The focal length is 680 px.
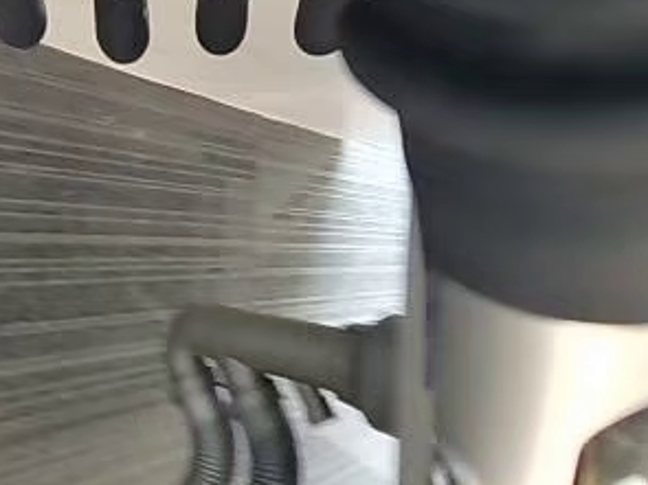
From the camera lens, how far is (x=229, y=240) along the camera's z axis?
108.5 centimetres

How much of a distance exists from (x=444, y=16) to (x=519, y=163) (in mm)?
14

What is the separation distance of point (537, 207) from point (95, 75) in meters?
0.843

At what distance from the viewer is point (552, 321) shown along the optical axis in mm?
69

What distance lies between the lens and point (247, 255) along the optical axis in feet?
3.700

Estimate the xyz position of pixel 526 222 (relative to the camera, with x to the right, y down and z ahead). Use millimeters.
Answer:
(17, -2, 64)

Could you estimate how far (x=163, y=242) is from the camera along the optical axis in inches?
37.71

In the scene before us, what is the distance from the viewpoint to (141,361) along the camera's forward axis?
0.940 metres

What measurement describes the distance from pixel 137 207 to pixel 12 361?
25.7 centimetres

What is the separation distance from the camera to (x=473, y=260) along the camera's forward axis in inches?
2.73

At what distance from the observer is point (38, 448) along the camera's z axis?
2.646ft

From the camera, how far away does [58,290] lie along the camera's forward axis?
2.640 ft

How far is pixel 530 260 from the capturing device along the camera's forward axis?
66 mm

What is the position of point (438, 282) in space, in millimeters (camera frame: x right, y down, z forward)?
(11, 4, 76)

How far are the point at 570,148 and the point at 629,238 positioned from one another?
1.1cm

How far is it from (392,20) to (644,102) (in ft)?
0.071

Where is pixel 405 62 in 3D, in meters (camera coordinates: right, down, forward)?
(0.007, -0.016, 0.062)

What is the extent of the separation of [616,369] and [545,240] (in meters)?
0.016
